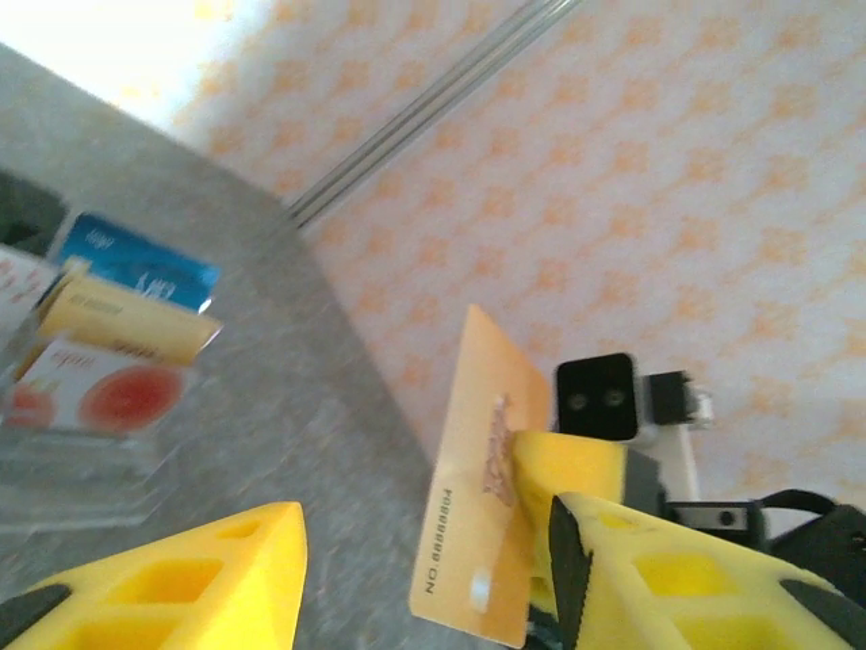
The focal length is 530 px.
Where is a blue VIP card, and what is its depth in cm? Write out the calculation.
Pixel: (125, 257)
Opposite edges: (68, 235), (213, 288)
Apparent span = sqrt((213 - 68)^2 + (288 - 235)^2) = 154 px
True span: about 8.5 cm
Distance = focal length * true span / apparent span = 530 * 8.5 / 154 = 29.3 cm
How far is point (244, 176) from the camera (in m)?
0.796
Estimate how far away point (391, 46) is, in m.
0.739
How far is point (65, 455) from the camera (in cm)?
28.0
